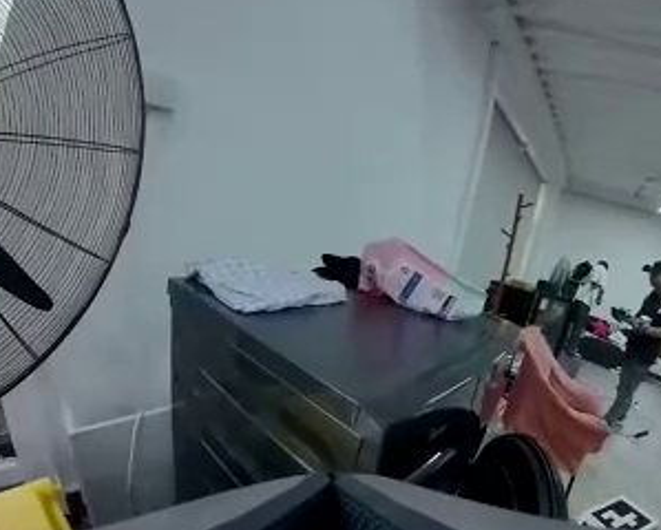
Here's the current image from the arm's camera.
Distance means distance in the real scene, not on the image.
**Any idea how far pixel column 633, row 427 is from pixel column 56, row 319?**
About 4.22 metres.

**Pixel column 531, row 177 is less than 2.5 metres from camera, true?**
No.

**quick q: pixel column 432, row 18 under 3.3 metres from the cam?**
Yes.

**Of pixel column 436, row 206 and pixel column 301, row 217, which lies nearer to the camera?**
Pixel column 301, row 217.

